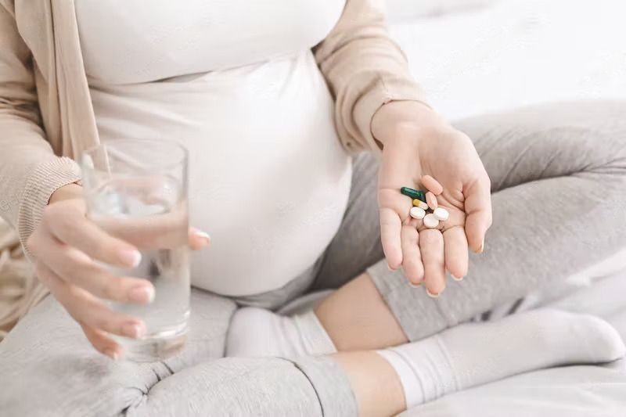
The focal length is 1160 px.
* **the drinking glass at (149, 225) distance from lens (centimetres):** 72.2
